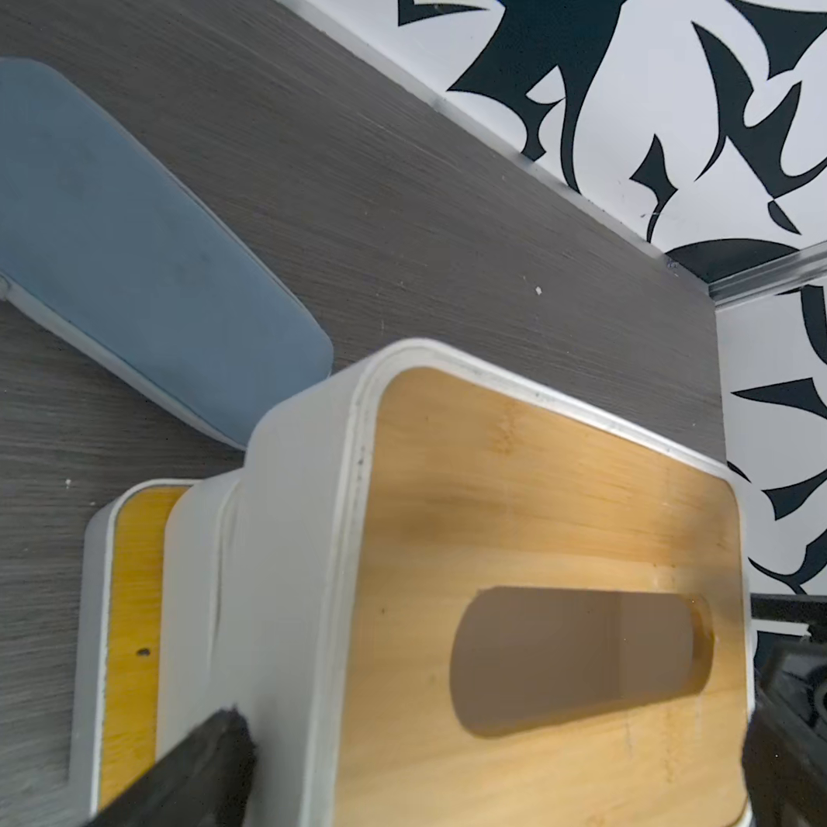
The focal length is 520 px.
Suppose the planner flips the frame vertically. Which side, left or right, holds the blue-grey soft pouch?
left
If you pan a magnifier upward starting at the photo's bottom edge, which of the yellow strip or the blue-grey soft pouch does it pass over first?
the yellow strip
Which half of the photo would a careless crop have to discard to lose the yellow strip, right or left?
left
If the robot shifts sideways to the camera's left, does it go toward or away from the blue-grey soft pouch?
toward
